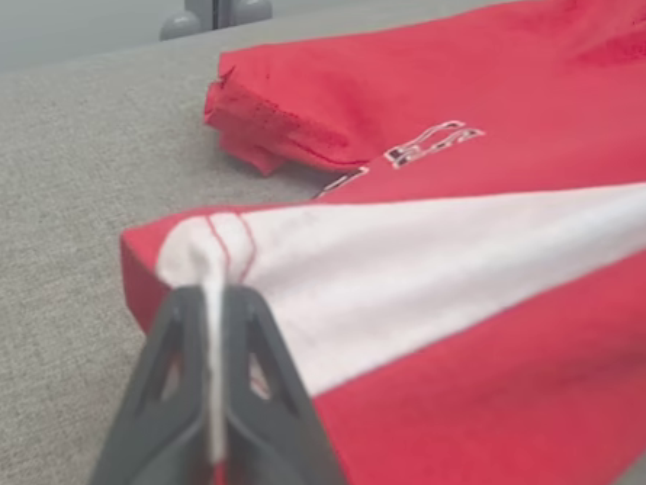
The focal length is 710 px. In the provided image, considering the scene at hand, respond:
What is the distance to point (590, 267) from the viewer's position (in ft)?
0.51

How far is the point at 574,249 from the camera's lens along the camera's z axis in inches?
5.99

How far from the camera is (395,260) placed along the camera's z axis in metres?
0.14

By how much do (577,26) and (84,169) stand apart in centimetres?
19.0

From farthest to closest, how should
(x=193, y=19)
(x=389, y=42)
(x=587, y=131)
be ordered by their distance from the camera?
(x=193, y=19), (x=389, y=42), (x=587, y=131)

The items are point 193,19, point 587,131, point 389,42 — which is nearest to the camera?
point 587,131

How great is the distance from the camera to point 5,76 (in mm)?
307

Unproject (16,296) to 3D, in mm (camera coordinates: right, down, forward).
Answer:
(-85, 15, 188)

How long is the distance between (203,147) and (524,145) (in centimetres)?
11.8

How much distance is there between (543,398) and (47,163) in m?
0.18

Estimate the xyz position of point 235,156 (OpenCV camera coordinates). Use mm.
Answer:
(-29, -30, 239)

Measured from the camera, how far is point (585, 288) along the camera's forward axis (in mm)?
154

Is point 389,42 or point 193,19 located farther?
point 193,19

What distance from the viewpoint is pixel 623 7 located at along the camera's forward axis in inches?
11.24

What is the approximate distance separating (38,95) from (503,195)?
21.3 cm

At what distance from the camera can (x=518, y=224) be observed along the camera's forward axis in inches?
5.86

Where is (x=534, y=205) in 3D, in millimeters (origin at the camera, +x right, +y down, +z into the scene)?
(43, -8, 153)

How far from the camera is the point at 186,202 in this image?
8.91 inches

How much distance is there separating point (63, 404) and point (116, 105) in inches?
5.91

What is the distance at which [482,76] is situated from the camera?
0.25 meters

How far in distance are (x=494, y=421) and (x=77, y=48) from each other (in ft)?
1.73
